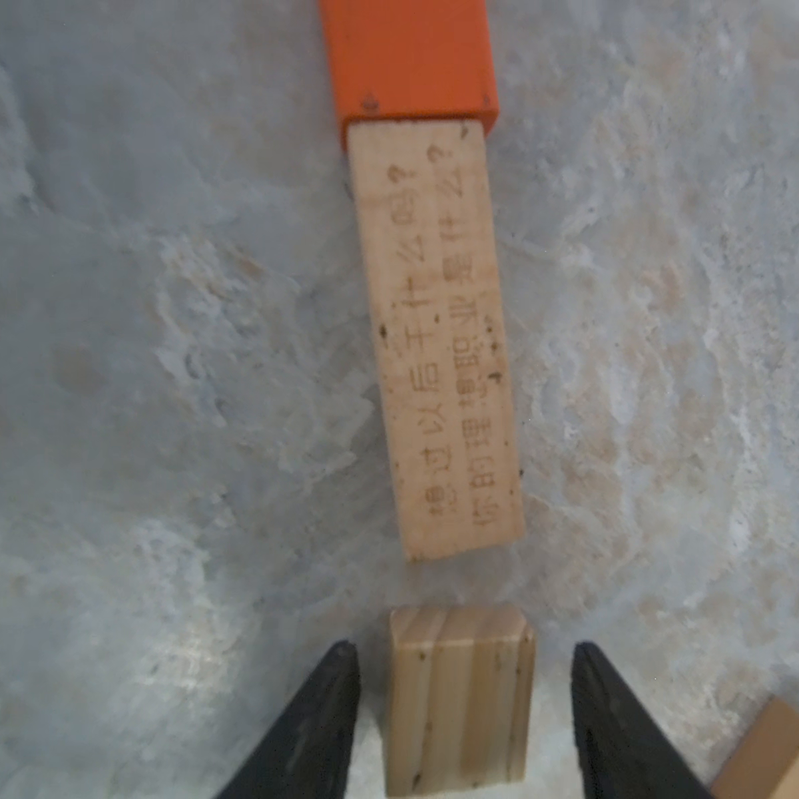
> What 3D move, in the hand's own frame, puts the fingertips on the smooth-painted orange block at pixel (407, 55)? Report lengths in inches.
left by 0.4 inches / up by 4.1 inches / forward by 1.3 inches
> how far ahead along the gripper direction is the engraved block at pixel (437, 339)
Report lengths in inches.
0.7 inches
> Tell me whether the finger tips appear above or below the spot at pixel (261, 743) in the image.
above
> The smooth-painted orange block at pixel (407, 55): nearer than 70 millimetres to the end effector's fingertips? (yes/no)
no
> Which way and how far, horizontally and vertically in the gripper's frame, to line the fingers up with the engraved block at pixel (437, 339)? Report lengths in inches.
left by 0.2 inches / up by 2.4 inches
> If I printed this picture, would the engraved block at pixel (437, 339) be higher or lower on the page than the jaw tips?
higher
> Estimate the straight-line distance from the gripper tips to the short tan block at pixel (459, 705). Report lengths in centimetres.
0.8 centimetres
